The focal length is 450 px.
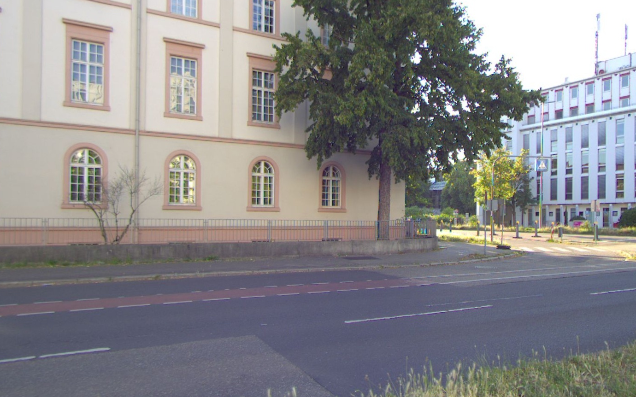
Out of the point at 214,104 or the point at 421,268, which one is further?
the point at 214,104

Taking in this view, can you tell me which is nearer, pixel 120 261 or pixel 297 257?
pixel 120 261

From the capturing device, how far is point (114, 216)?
749 inches

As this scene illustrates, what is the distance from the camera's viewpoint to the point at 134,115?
63.2 ft

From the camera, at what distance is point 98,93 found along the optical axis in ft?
62.7

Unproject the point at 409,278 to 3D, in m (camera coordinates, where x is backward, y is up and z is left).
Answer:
(-11.21, -1.94, -2.32)

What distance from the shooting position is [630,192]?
56.7 meters

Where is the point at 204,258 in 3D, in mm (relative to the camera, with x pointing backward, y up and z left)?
(-15769, -1963, 3794)

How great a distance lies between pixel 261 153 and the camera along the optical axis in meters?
21.5

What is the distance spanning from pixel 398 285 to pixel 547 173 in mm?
66511

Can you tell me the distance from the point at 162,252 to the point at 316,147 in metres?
7.68

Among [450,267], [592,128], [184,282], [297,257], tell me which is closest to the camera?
[184,282]

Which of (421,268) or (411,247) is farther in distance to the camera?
(411,247)

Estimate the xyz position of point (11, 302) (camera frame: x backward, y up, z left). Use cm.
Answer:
(-863, -180, 546)

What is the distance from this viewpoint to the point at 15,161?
17.7 m

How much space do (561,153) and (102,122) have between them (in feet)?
212

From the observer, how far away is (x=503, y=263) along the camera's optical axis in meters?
15.4

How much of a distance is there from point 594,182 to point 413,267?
59.0m

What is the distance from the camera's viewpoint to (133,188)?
16.0m

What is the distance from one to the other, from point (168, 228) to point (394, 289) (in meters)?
13.0

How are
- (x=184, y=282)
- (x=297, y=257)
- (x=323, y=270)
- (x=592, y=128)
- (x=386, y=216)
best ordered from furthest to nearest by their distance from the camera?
(x=592, y=128), (x=386, y=216), (x=297, y=257), (x=323, y=270), (x=184, y=282)

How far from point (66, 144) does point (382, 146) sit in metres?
12.0

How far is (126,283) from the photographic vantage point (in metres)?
11.0
